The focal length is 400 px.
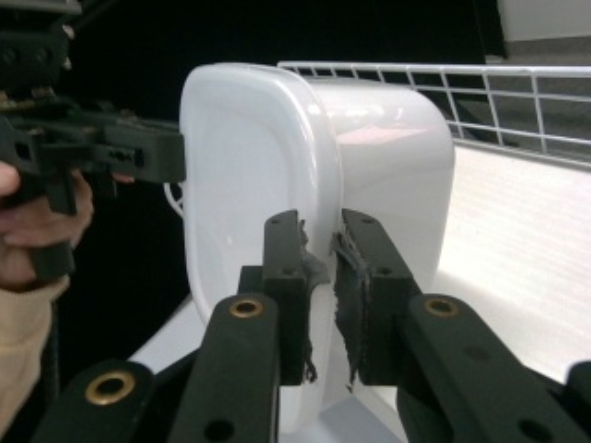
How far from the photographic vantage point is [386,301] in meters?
0.075

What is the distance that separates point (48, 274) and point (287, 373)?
0.242 metres

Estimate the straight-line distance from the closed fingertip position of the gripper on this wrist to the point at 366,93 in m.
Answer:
0.073

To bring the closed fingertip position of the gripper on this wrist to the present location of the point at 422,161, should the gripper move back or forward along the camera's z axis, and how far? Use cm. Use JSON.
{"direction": "forward", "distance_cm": 4.3}

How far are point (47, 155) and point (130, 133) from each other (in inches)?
1.46

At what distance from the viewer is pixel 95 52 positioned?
35.90 inches

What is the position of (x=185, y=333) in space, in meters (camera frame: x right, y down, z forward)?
(-0.155, 0.158, 0.562)

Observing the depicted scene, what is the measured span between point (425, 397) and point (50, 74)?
259 millimetres

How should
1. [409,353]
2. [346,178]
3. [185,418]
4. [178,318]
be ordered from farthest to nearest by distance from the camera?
[178,318] → [346,178] → [409,353] → [185,418]

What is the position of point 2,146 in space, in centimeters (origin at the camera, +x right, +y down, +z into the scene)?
(-13.6, -3.5, 18.1)

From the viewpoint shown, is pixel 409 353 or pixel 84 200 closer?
pixel 409 353

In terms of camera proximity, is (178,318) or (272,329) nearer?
(272,329)

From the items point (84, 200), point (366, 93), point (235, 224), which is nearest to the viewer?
point (366, 93)

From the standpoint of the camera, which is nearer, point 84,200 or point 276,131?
point 276,131

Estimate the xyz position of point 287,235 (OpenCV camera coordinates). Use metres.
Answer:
(-0.002, 0.003, 0.093)

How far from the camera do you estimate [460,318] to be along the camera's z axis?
66 millimetres

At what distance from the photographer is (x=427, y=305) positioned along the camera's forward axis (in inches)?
2.73

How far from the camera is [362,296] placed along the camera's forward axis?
0.077 m

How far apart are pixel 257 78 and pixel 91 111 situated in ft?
0.447

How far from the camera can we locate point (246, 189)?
0.581 ft

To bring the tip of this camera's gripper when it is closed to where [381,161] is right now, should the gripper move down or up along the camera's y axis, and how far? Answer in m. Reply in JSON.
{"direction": "up", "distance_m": 0.027}

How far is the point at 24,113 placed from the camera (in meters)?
0.205

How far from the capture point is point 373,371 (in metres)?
0.078

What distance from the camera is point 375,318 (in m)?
0.075

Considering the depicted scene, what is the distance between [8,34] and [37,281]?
158 millimetres

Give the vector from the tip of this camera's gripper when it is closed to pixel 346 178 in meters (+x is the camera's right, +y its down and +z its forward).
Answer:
(0.010, -0.020, 0.016)

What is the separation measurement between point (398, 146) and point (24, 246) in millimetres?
236
